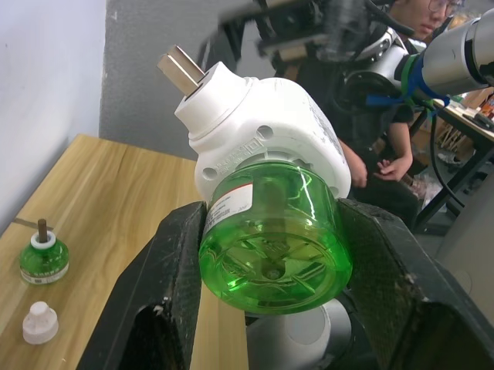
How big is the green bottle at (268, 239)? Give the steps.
Actual span ~ 4.7 cm
Opposite edges: (249, 165), (287, 313)
Span in the image = sqrt((287 - 249)**2 + (313 - 165)**2) = 153 px
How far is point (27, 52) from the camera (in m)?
0.332
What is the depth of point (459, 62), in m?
0.276
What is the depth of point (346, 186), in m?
0.114
